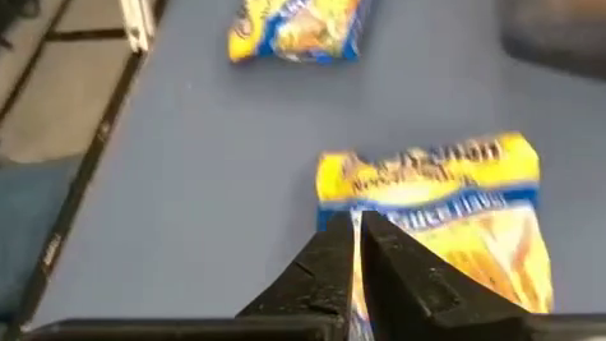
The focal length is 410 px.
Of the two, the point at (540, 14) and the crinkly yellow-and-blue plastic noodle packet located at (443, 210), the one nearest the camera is the crinkly yellow-and-blue plastic noodle packet located at (443, 210).
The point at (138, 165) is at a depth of 33.2 cm.
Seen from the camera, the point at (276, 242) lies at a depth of 26.4 cm.
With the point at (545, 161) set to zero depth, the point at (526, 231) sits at -4.4 cm.
